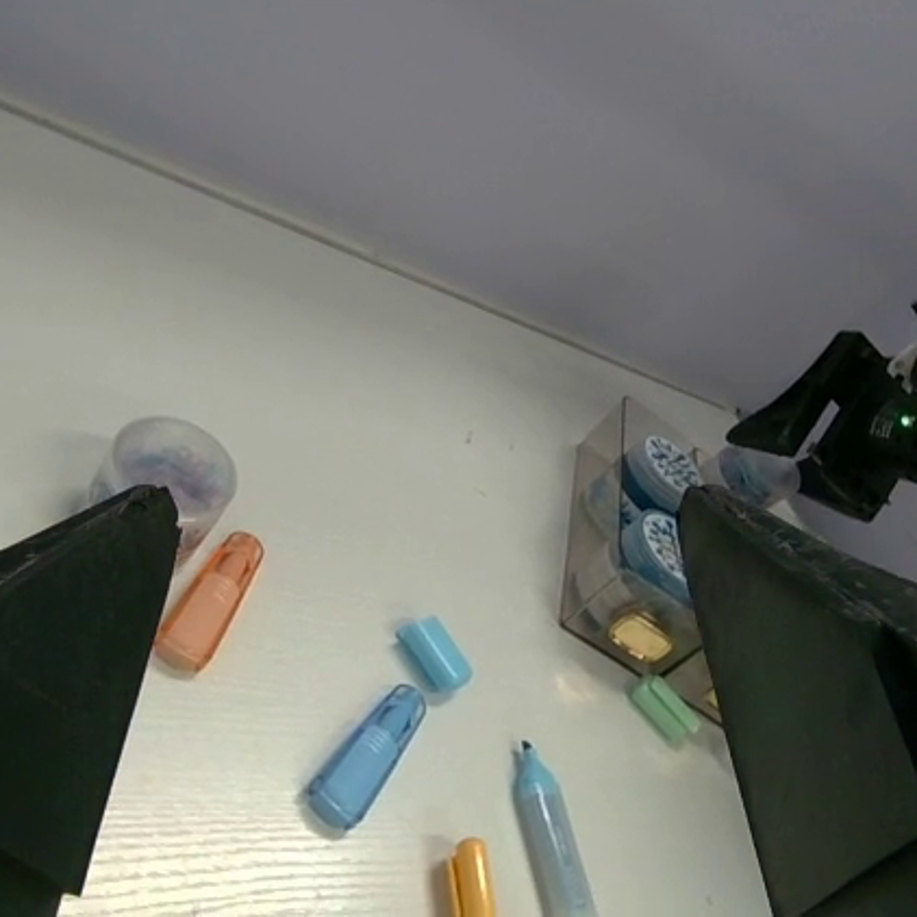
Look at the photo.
The off-center distance of the blue pen at (555, 861) from the gripper centerline is 0.053 meters to the right.
The blue pen at (555, 861) lies ahead of the gripper tips, along the gripper axis, by 0.006 meters.
